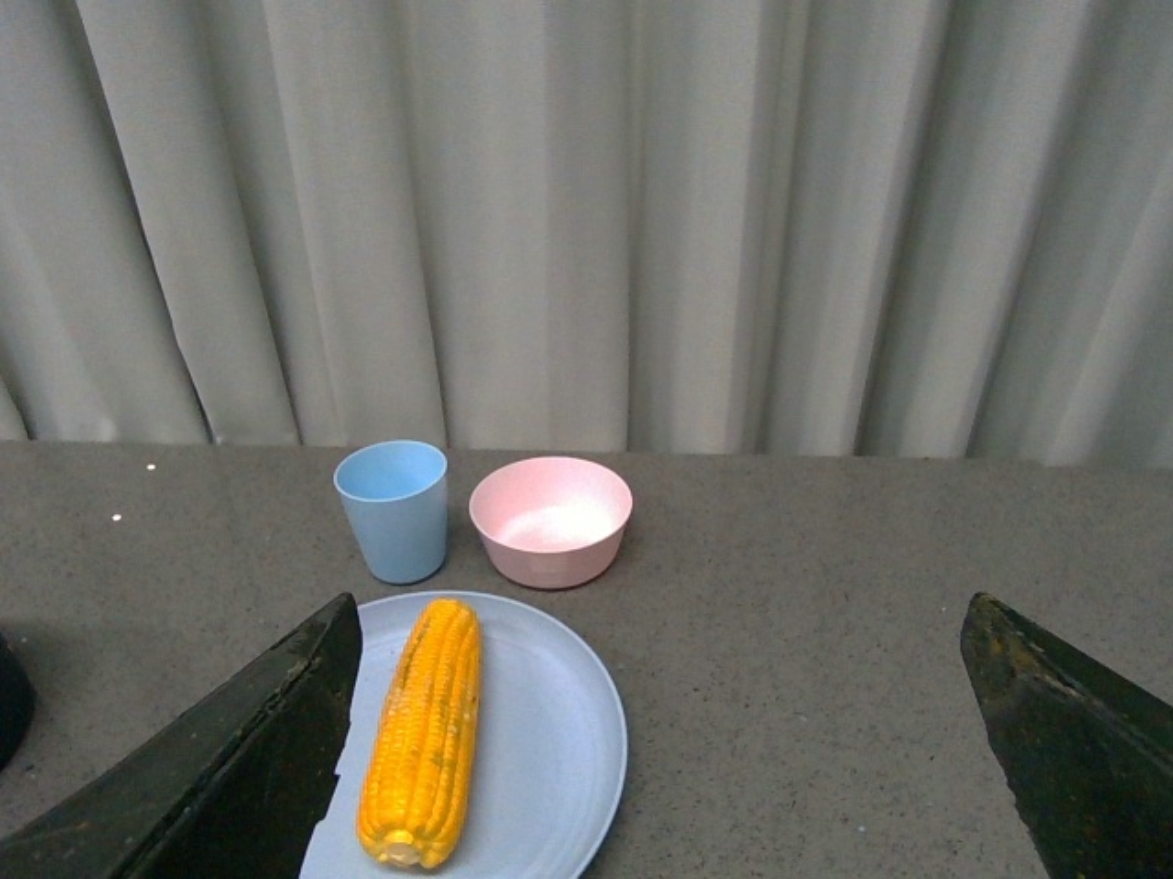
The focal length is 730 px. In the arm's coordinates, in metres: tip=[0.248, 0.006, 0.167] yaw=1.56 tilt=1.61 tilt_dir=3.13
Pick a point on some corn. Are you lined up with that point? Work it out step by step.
Corn: pixel (413, 804)
Where the gripper would land, going straight down: below the picture
Offset right in the picture ≈ -0.092 m
Offset up in the picture ≈ 0.133 m
Picture right, in the arm's axes = (cos(yaw), sin(yaw)) = (cos(1.56), sin(1.56)) = (0.011, 1.000)
Picture up, in the arm's axes = (-sin(yaw), cos(yaw)) = (-1.000, 0.011)
Move = offset right × picture right + offset up × picture up = -0.092 × (0.011, 1.000) + 0.133 × (-1.000, 0.011) = (-0.134, -0.091) m
New position = tip + move = (0.248, 0.006) + (-0.134, -0.091) = (0.114, -0.085) m
Length of the move = √((-0.134)² + (-0.091)²) = 0.162 m
Lined up (within 0.02 m)? 0.162 ≥ 0.02, so no
